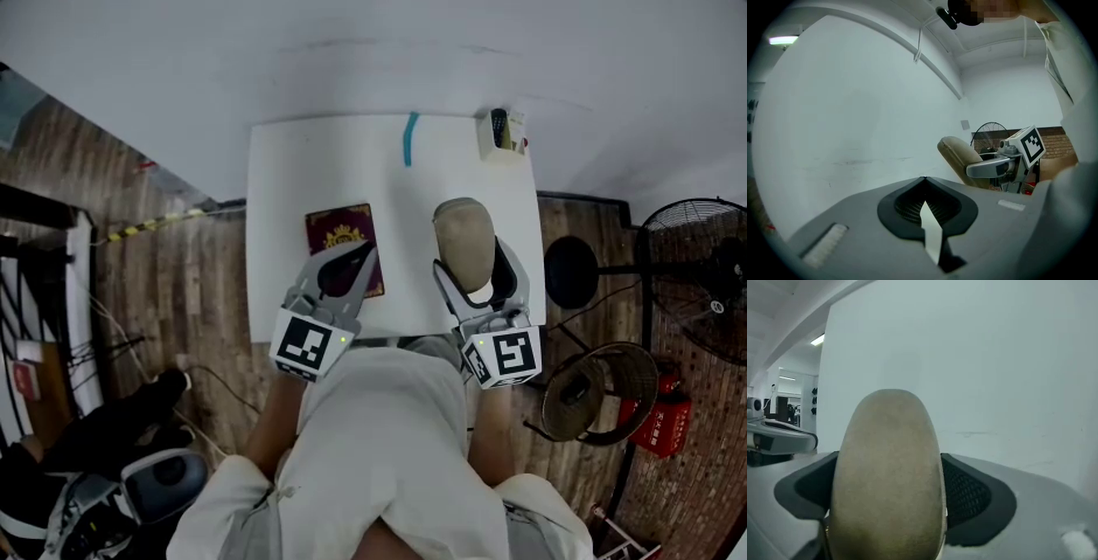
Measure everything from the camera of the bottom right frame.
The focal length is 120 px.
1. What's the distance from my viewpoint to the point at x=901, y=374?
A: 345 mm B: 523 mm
B
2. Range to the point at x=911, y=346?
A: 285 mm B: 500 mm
B
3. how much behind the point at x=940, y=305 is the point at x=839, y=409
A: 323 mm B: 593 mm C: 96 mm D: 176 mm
D
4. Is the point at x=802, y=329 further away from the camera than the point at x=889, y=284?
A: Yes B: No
A
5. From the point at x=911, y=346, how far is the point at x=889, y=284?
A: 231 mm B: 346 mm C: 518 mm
C
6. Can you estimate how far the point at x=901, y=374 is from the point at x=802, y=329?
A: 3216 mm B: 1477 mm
B
